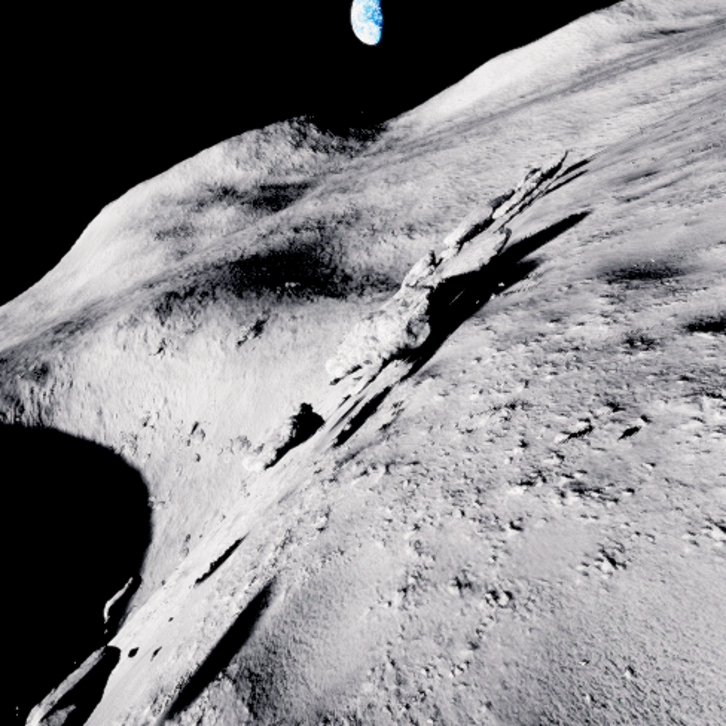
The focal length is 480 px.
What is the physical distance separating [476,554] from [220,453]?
4770cm

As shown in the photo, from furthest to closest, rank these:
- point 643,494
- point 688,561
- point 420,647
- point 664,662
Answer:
1. point 643,494
2. point 420,647
3. point 688,561
4. point 664,662

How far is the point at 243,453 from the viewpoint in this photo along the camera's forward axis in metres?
42.8

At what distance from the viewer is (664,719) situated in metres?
1.21

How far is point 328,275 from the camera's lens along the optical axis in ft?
228

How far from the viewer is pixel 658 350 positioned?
2.81 metres

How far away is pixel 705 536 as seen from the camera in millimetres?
1612

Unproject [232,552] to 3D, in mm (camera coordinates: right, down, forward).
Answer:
(-1431, 2089, 5108)

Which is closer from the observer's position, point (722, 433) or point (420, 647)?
point (420, 647)

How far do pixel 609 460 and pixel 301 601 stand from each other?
167cm

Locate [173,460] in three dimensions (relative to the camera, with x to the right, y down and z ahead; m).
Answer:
(-20.84, 10.80, 51.72)

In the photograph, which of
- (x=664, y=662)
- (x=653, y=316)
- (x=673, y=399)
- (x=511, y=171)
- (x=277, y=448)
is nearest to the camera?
(x=664, y=662)

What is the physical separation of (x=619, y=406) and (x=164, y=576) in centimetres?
3929

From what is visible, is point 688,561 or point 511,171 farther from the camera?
point 511,171

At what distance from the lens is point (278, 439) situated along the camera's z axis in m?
5.08

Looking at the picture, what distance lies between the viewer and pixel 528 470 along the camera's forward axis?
7.91 ft

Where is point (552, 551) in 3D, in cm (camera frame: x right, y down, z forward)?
(77, 76, 188)

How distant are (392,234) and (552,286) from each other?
74.5m

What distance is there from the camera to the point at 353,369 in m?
6.40

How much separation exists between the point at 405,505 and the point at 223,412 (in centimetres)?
5180

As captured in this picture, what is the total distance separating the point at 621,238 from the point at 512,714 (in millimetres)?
4867

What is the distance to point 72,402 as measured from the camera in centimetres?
6320

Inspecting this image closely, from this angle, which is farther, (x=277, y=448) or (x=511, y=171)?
(x=511, y=171)
